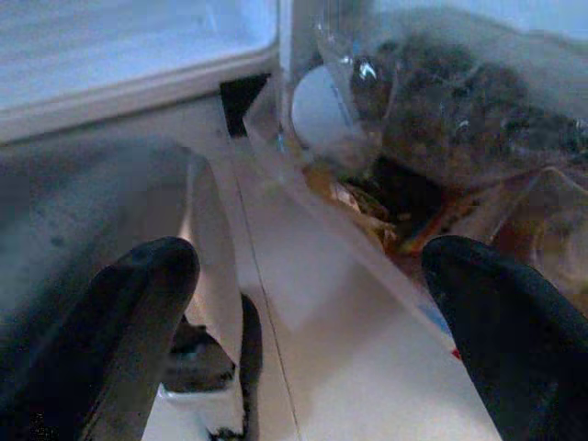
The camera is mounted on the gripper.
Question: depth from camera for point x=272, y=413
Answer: 48.0 cm.

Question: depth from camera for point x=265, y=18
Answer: 40.2 cm.

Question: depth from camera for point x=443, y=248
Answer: 9.2 cm.

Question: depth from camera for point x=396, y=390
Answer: 48.2 cm.

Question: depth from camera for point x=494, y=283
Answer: 7.5 cm.

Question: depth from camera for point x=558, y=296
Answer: 6.9 cm.

